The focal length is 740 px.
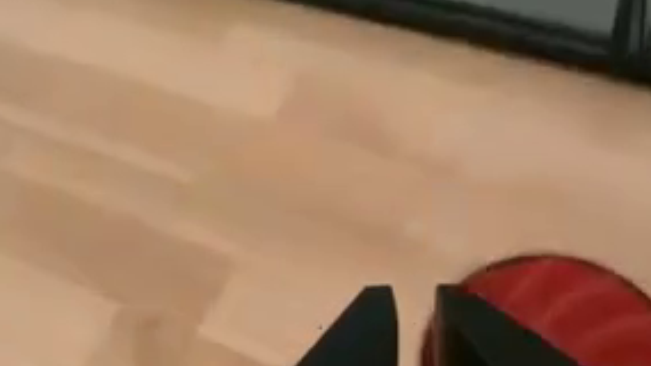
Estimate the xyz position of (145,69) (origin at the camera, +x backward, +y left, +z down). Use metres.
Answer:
(-0.518, 0.123, -0.078)

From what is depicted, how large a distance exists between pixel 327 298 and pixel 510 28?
0.700ft

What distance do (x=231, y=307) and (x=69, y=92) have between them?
21.2 centimetres

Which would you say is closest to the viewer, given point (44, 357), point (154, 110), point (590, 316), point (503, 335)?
point (503, 335)

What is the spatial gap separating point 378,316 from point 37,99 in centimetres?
47.8

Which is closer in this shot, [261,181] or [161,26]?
[261,181]

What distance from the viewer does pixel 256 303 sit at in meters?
0.404

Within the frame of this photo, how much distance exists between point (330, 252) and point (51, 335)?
0.160 m

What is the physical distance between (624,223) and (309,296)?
0.174 metres

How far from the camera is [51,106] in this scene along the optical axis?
0.513 meters

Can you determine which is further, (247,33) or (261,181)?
(247,33)

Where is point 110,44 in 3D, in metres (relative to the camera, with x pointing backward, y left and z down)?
(-0.537, 0.152, -0.098)

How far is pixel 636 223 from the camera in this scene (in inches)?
15.37

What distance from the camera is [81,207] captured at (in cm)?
46.1

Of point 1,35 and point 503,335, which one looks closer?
point 503,335

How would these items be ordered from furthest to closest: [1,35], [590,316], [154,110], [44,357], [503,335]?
[1,35] → [154,110] → [44,357] → [590,316] → [503,335]

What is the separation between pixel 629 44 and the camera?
0.444 metres

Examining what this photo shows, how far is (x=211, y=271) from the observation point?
0.420 meters

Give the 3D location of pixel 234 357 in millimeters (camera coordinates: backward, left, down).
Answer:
(-388, 47, 91)

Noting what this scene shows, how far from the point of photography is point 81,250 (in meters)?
0.442

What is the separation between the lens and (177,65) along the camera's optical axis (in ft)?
1.688

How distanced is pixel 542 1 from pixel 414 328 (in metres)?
1.437

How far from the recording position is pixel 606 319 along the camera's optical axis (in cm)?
25.2
